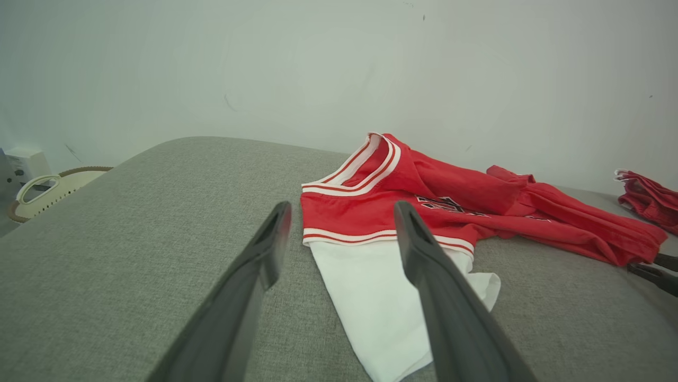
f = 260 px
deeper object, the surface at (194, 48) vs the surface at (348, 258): surface at (194, 48)
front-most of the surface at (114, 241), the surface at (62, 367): surface at (62, 367)
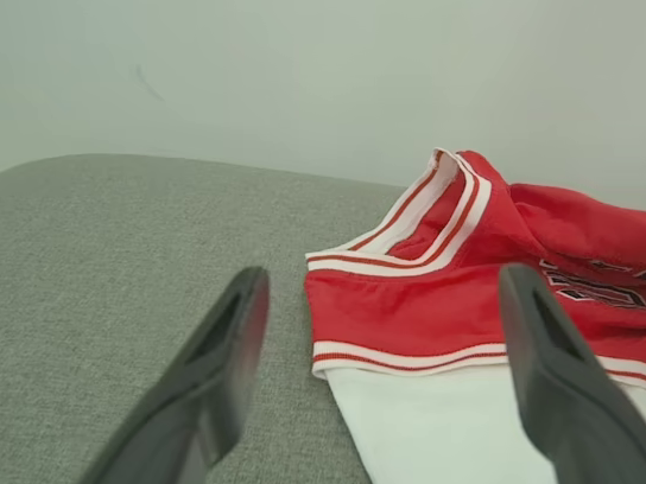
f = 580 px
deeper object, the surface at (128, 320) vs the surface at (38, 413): surface at (128, 320)
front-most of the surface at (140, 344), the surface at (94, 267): surface at (140, 344)
